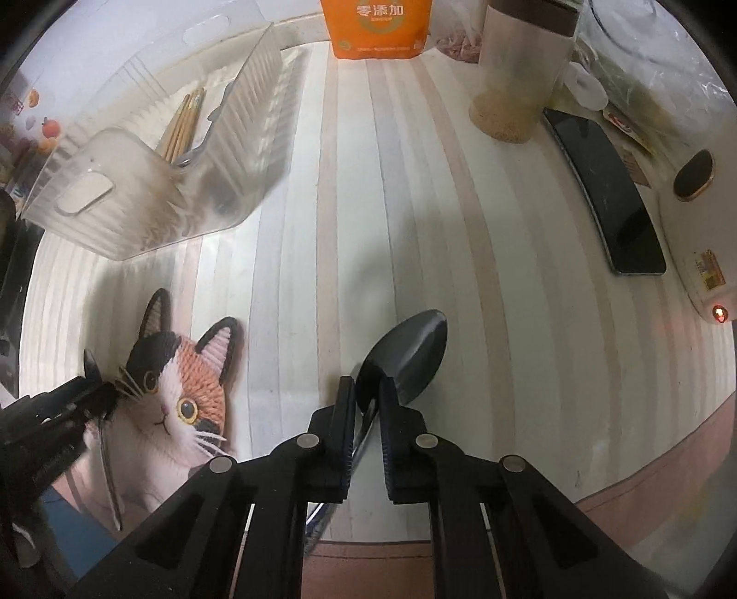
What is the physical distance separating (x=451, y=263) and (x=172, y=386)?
0.176 m

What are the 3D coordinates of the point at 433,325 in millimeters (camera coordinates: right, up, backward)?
(30, -5, -130)

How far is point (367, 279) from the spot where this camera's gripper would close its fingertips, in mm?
55

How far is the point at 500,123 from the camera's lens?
0.153 meters

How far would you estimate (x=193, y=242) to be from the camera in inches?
6.44

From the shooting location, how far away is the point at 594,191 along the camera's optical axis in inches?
5.58

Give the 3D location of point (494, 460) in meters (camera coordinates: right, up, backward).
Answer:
(0.061, -0.071, -0.115)

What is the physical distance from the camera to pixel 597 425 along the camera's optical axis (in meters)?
0.110

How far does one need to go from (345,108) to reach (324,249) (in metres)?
0.134

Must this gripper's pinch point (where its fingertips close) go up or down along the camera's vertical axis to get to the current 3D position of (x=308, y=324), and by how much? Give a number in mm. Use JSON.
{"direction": "up", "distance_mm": 32}

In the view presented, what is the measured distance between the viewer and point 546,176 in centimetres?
15.3

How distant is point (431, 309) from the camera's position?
13.7 centimetres

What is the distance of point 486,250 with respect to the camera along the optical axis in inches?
5.60

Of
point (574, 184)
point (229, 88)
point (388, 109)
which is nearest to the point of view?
point (229, 88)

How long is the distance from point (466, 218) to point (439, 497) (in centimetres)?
14.0

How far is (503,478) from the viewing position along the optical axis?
6.1 centimetres

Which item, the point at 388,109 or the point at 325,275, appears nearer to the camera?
the point at 325,275

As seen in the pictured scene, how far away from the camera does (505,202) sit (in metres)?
0.149

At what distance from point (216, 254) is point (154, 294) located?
0.059 meters

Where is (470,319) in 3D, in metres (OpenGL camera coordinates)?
(0.050, -0.003, -0.134)

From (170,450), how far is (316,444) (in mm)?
130

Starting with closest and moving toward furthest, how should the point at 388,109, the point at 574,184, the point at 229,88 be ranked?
the point at 229,88 < the point at 574,184 < the point at 388,109

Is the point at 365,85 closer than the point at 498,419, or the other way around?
the point at 498,419

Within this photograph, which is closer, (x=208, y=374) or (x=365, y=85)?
(x=208, y=374)

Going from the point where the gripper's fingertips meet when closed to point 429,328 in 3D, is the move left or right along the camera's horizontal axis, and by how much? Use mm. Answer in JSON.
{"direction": "right", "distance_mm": 27}

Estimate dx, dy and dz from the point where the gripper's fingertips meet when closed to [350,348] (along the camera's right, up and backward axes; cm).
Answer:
(-1.0, 2.0, -0.5)

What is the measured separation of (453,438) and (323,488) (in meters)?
0.076
